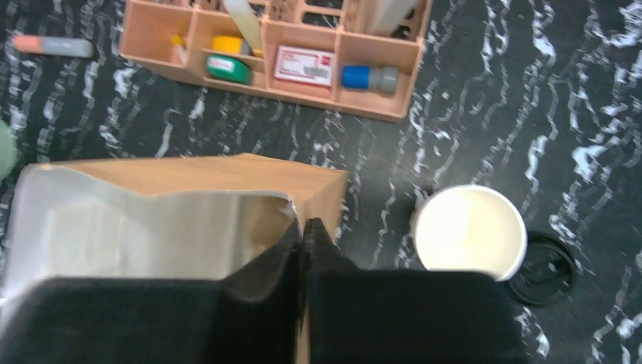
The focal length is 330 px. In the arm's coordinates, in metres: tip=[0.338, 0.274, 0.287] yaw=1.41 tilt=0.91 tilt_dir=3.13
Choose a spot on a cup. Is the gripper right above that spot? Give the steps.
Cup: at (469, 229)
Where the gripper would land: (353, 204)
Offset right in the image ≈ 0.107 m
Offset up in the image ≈ -0.017 m
Image right, in the arm's axes = (cos(yaw), sin(yaw)) = (cos(1.41), sin(1.41)) = (0.160, 0.987)
Image up, in the arm's axes = (-sin(yaw), cos(yaw)) = (-0.987, 0.160)
Move = offset right × image right + offset up × image up = 0.107 × (0.160, 0.987) + (-0.017) × (-0.987, 0.160) = (0.034, 0.103) m
Goal = tip + move = (0.338, 0.274) + (0.034, 0.103) = (0.372, 0.377) m
Distance to move = √(0.034² + 0.103²) = 0.108 m
Lined up (within 0.02 m)? 0.108 ≥ 0.02, so no
